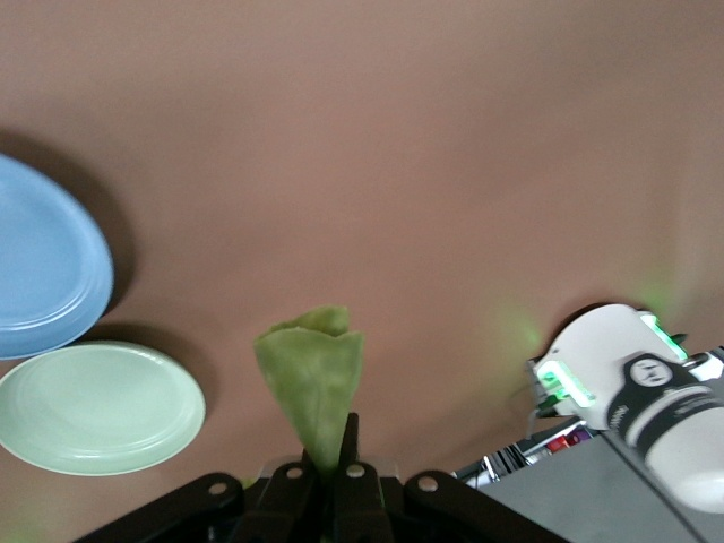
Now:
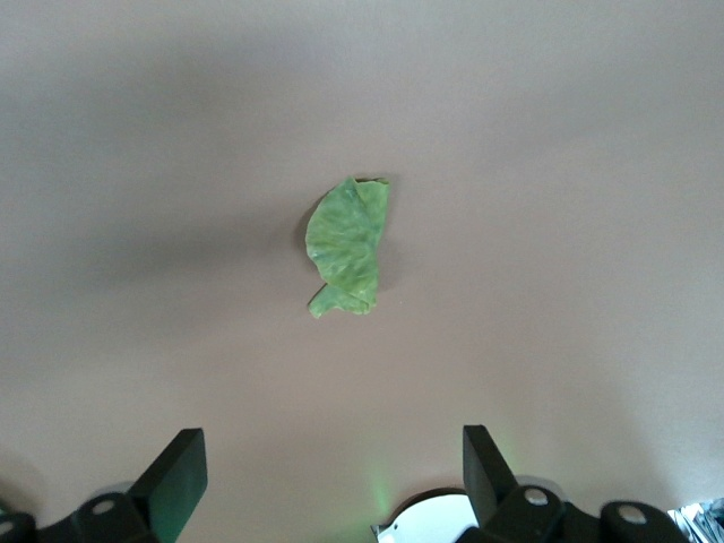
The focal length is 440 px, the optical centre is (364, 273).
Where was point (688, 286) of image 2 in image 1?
out of view
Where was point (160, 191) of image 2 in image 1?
out of view
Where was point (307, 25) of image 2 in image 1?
out of view
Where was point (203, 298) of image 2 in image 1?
[392, 61]
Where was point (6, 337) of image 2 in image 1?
[189, 140]
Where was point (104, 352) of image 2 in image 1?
[288, 150]
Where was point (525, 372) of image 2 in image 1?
[689, 136]
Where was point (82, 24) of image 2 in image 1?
out of view
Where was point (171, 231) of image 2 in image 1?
out of view
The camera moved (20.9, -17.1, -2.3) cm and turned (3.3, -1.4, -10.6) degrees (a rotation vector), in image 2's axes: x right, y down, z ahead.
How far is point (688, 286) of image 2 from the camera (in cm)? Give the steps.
Match in image 1: out of view, so can't triangulate
Depth ≈ 47.0 cm
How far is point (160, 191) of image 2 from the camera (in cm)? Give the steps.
Match in image 1: out of view, so can't triangulate
Depth ≈ 34.1 cm
